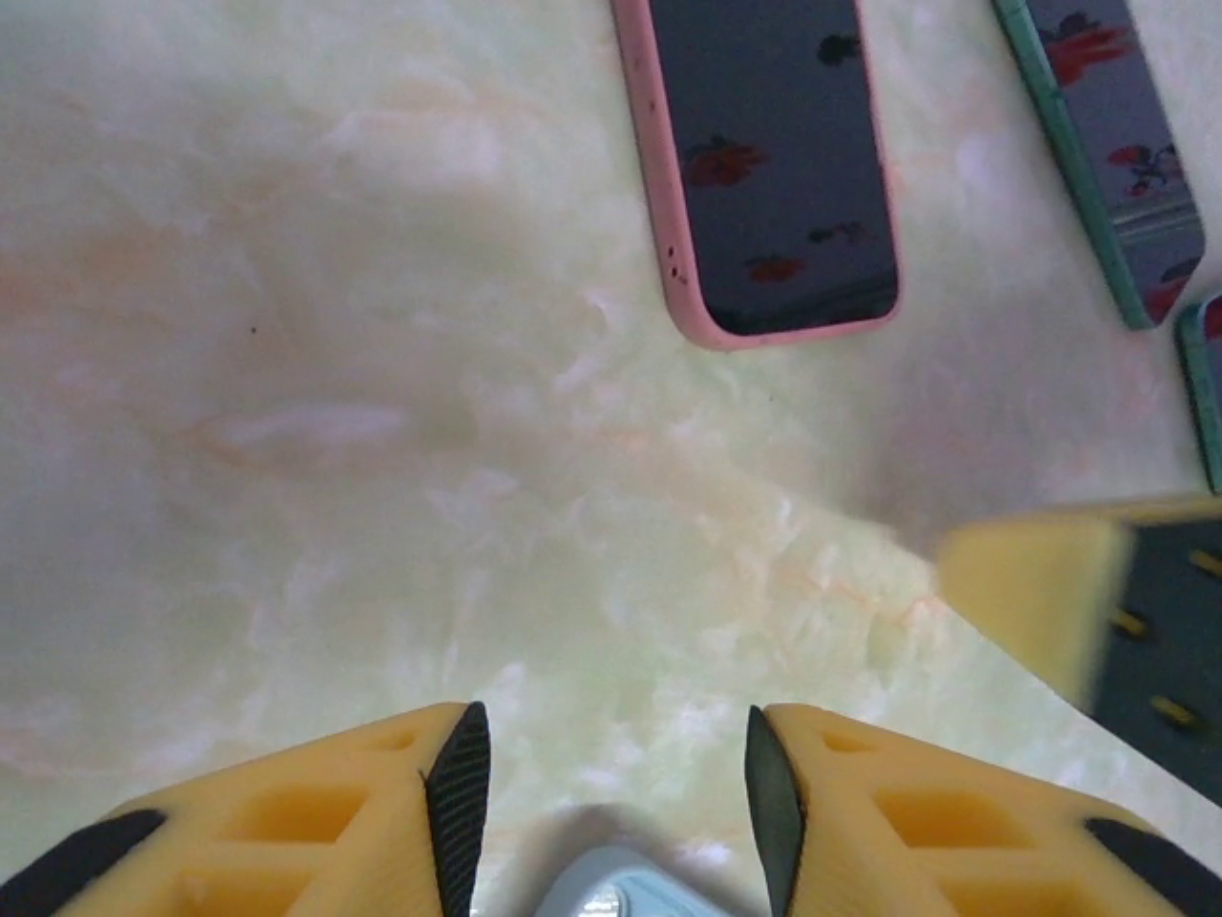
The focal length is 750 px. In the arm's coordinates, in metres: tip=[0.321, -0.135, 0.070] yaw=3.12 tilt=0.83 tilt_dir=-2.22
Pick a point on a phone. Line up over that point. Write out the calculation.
Phone: pixel (774, 163)
Where the gripper would land: (462, 645)
Error right in the image ≈ 0.068 m
Error up in the image ≈ 0.110 m
Image right, in the arm's axes = (cos(yaw), sin(yaw)) = (cos(3.12), sin(3.12)) = (-1.000, 0.022)
Image up, in the arm's axes = (-sin(yaw), cos(yaw)) = (-0.022, -1.000)
Move = error right × image right + error up × image up = 0.068 × (-1.000, 0.022) + 0.110 × (-0.022, -1.000) = (-0.070, -0.109) m
Target = tip + move = (0.321, -0.135) + (-0.070, -0.109) = (0.251, -0.244) m
Distance to move = √((-0.070)² + (-0.109)²) = 0.130 m
Already lined up (within 0.02 m)? 0.130 ≥ 0.02, so no
